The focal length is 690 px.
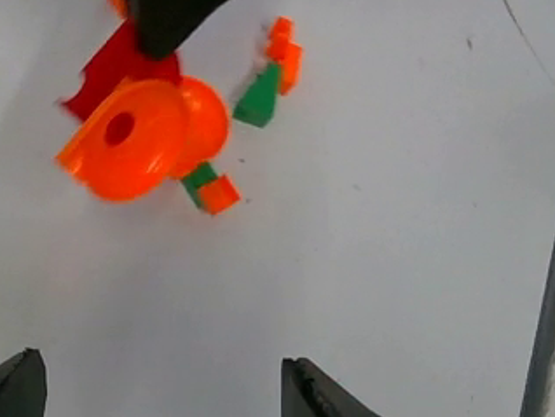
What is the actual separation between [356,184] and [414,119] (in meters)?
0.062

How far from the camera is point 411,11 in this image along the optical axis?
1.513 feet

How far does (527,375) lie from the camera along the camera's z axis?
0.414m

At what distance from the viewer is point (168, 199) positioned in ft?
1.178

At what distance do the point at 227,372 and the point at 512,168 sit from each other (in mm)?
231

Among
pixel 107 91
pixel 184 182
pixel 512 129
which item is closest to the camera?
pixel 107 91

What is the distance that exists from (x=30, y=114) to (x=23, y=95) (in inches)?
0.43

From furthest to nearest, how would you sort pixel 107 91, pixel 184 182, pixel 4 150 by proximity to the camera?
pixel 184 182, pixel 4 150, pixel 107 91

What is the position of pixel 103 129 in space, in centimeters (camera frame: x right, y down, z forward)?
(-6.0, -2.7, 23.5)

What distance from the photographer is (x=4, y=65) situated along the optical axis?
0.346 m

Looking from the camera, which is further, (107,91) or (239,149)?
(239,149)

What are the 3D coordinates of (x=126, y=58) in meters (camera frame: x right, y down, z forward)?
(-0.056, -0.055, 0.254)

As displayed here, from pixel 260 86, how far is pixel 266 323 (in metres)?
0.129

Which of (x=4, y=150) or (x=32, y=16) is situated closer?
(x=4, y=150)

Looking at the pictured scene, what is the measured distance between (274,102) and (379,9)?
0.113 metres

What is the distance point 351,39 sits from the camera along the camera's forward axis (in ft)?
1.433

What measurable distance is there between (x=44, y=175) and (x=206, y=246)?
91 millimetres

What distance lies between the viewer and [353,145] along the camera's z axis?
41.4cm

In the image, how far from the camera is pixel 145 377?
1.070ft

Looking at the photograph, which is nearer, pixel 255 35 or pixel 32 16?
pixel 32 16

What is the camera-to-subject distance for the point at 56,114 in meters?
0.350

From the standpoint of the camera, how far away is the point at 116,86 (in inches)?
9.78

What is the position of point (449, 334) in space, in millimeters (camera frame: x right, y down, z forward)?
(98, 73, 402)
